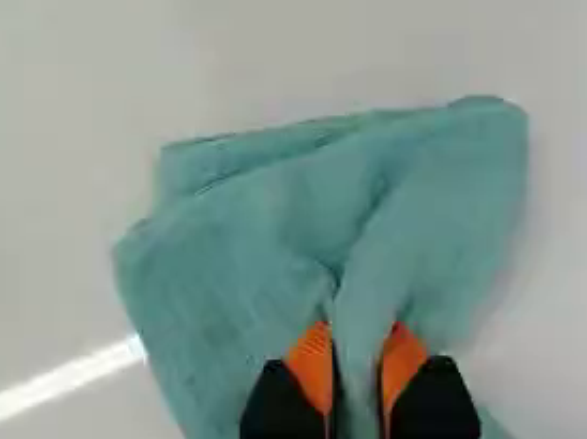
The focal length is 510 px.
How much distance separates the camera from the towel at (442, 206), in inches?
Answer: It's roughly 7.5 in from the lens.
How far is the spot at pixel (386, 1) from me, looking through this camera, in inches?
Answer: Its depth is about 10.0 in.
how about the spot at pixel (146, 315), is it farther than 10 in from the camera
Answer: No
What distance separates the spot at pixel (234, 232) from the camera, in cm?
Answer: I'd say 20.5 cm.
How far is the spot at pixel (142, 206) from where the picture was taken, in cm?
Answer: Depth: 23.9 cm.
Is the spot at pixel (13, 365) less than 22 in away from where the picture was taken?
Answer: Yes
